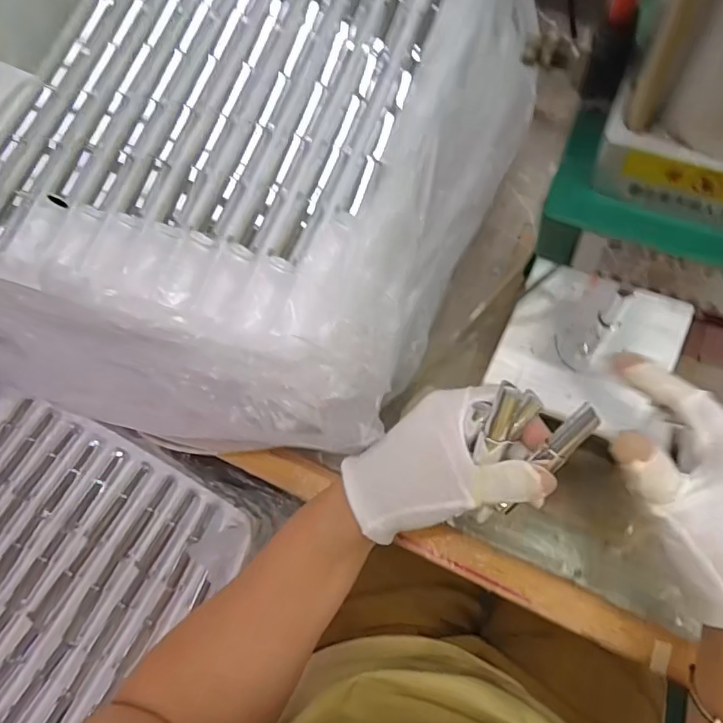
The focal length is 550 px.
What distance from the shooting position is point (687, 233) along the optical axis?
18.6cm

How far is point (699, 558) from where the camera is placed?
0.240m

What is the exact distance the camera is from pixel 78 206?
41.8 centimetres

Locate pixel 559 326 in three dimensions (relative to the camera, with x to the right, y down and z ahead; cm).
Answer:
(14.9, -2.5, 39.7)

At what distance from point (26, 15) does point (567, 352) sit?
49.4cm

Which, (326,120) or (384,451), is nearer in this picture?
(384,451)

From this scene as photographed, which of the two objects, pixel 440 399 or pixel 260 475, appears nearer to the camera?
pixel 440 399

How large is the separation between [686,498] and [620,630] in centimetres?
15.9

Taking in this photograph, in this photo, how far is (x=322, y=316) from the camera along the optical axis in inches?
13.61

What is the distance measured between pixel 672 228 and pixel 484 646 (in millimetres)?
388

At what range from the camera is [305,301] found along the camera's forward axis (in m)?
0.364

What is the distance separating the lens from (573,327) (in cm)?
39.4

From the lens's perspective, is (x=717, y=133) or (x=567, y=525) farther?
(x=567, y=525)

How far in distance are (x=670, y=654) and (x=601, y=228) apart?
11.90 inches

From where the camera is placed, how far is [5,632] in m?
0.522

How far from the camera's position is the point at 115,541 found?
537 mm

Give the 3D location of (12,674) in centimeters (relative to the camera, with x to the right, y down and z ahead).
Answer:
(-30.1, 27.5, 51.0)

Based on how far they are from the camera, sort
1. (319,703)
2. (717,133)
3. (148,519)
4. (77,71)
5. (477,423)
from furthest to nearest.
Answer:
(148,519)
(77,71)
(319,703)
(477,423)
(717,133)

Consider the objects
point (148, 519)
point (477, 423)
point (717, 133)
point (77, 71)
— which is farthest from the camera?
point (148, 519)

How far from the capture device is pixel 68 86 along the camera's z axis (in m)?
0.463

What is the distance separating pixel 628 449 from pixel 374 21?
384 millimetres

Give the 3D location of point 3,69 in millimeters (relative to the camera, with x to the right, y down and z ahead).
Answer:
(-269, -222, 460)

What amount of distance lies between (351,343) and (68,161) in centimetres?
27.0
